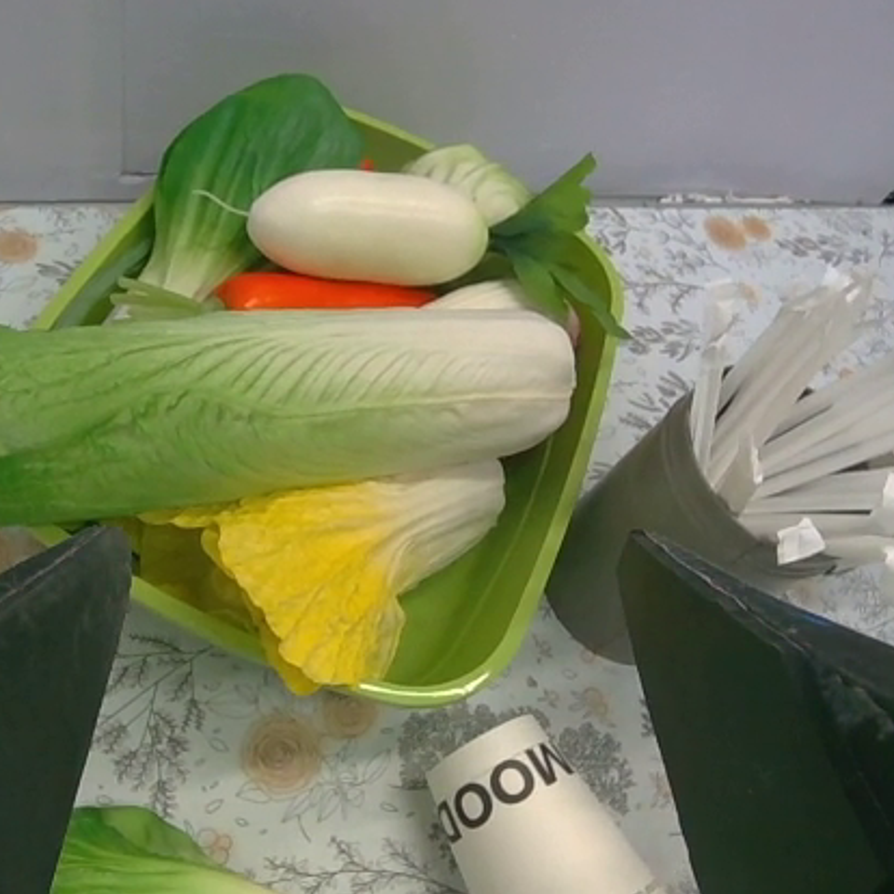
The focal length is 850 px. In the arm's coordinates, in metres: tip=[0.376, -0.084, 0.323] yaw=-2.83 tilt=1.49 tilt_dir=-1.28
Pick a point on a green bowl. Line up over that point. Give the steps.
Green bowl: pixel (473, 612)
Going straight down, the gripper lands at: (198, 845)
Gap right in the picture ~ 0.130 m
Gap up in the picture ~ 0.119 m
Picture right, in the arm's axes = (cos(yaw), sin(yaw)) = (cos(-2.83), sin(-2.83)) = (-0.952, -0.307)
Picture up, in the arm's axes = (-sin(yaw), cos(yaw)) = (0.307, -0.952)
Move = gap right * picture right + gap up * picture up = 0.130 * (-0.952, -0.307) + 0.119 * (0.307, -0.952) = (-0.087, -0.153) m
Target = tip + move = (0.376, -0.084) + (-0.087, -0.153) = (0.289, -0.237) m
Distance to move = sqrt((-0.087)**2 + (-0.153)**2) = 0.176 m
Lined up before the move (within 0.02 m)? 0.176 >= 0.02, so no
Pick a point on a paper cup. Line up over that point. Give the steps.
Paper cup: pixel (556, 877)
Going straight down, the gripper lands at: (198, 845)
Gap right in the picture ~ 0.142 m
Gap up in the picture ~ -0.017 m
Picture right, in the arm's axes = (cos(yaw), sin(yaw)) = (cos(-2.83), sin(-2.83)) = (-0.952, -0.307)
Picture up, in the arm's axes = (-sin(yaw), cos(yaw)) = (0.307, -0.952)
Move = gap right * picture right + gap up * picture up = 0.142 * (-0.952, -0.307) + (-0.017) * (0.307, -0.952) = (-0.140, -0.027) m
Target = tip + move = (0.376, -0.084) + (-0.140, -0.027) = (0.236, -0.111) m
Distance to move = sqrt((-0.140)**2 + (-0.027)**2) = 0.143 m
Lined up before the move (within 0.02 m)? 0.143 >= 0.02, so no
